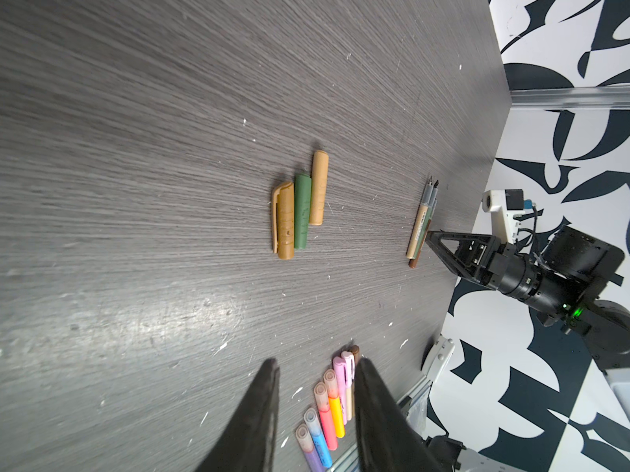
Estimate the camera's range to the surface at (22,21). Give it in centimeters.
9.5 centimeters
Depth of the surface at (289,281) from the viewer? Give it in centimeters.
24.1 centimeters
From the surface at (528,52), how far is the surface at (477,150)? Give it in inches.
8.5 inches
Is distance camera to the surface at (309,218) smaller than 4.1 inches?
no
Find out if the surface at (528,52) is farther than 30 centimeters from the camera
yes
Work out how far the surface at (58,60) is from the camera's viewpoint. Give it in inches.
4.1 inches
